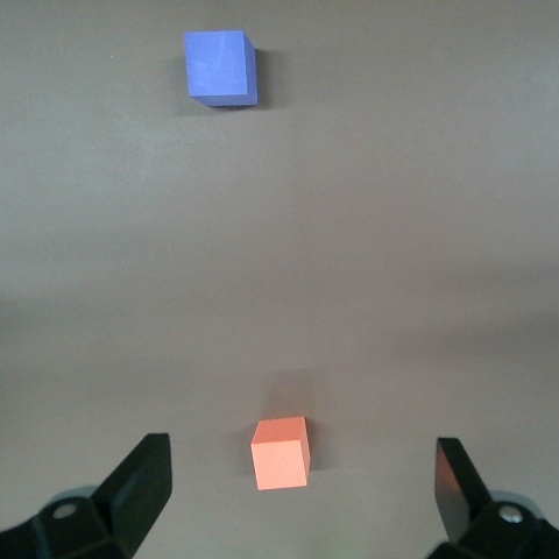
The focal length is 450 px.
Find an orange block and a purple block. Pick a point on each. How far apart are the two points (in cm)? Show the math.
Orange block: pixel (280, 452), depth ≈ 53.7 cm
Purple block: pixel (219, 66), depth ≈ 44.9 cm
Gap in the image plane ≈ 42.2 cm
Depth gap = 53.7 − 44.9 = 8.8 cm
Distance = √(gap in the image plane² + depth gap²) = √(42.2² + 8.8²) = 43.1 cm
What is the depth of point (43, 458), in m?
0.603
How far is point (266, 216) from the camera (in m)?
0.537
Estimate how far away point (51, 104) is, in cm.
51.0
